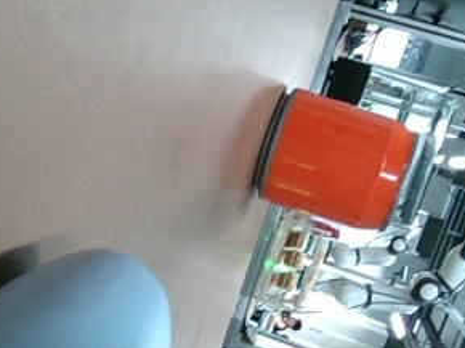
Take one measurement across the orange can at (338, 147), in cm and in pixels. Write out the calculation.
Actual span: about 16.4 cm
Opposite edges: (316, 214), (352, 106)
Span in the image = sqrt((352 - 316)^2 + (214 - 106)^2) = 114 px
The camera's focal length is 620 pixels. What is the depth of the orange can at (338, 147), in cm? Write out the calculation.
Depth = focal length * actual span / span in the image = 620 * 16.4 / 114 = 89.2 cm
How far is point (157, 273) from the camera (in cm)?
48.4
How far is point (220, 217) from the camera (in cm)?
72.8
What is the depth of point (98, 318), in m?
0.184
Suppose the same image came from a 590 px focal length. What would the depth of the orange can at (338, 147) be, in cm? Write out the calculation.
Depth = focal length * actual span / span in the image = 590 * 16.4 / 114 = 84.9 cm
